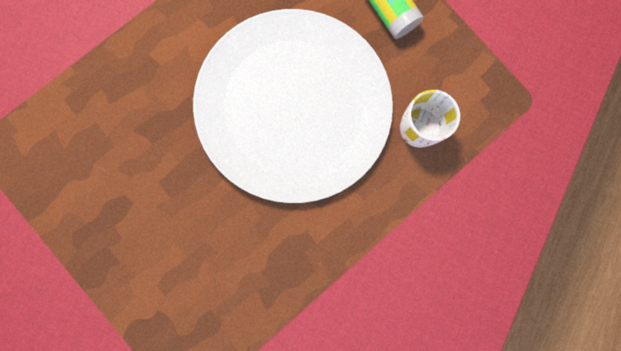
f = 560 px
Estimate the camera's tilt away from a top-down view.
8°
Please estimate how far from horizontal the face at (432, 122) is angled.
0°
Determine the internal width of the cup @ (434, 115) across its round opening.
0.06 m
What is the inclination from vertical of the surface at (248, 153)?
89°
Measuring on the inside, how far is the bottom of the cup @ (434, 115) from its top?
0.06 m
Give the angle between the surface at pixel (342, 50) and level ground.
19°
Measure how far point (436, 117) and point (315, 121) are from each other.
0.16 m
